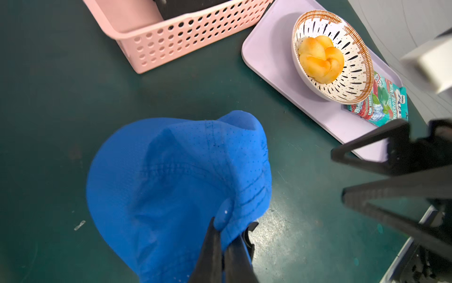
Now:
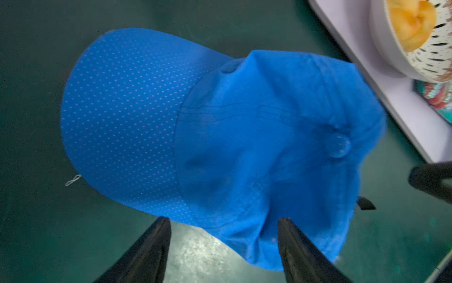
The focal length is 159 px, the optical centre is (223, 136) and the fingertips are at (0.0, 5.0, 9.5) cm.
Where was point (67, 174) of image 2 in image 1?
[75, 221]
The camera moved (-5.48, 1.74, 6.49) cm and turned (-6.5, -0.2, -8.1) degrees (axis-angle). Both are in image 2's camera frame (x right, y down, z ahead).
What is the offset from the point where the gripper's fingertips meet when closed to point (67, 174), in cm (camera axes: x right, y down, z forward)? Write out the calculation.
In image 1: (75, 221)
Lens distortion: small
With the camera's turn undone = (75, 221) rotated by (6.5, 0.2, 8.1) degrees = (74, 179)
Disparity in x = 74 - 67 = 7 px, too small to triangulate
Depth by eye ≈ 13.5 cm
Right of the camera ≈ -13.3 cm
Down from the camera ≈ 3.0 cm
Offset = (right, down, depth) - fingertips = (-13.3, 3.0, 13.5) - (0.0, 5.0, 9.5) = (-13.3, -2.0, 4.0) cm
Would closing now pinch that exact spot? no
